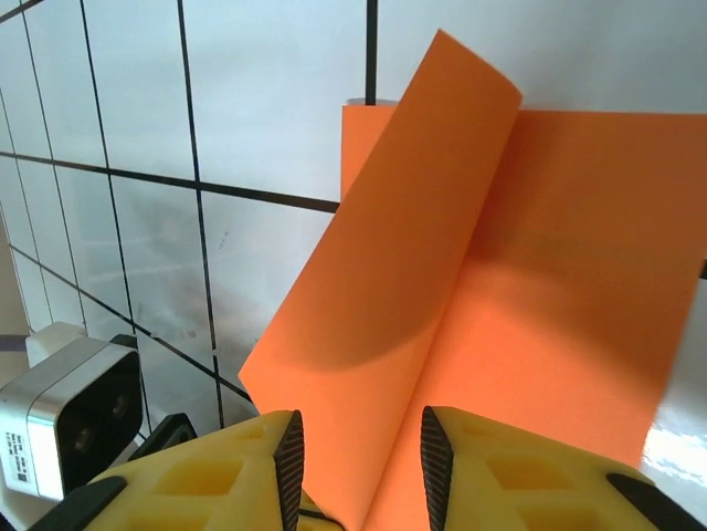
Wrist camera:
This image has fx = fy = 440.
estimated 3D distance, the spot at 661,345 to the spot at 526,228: 38 mm
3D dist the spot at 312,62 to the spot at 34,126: 308 mm
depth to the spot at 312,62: 138 mm
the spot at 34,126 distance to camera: 334 mm
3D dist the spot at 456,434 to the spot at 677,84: 77 mm
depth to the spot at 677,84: 82 mm
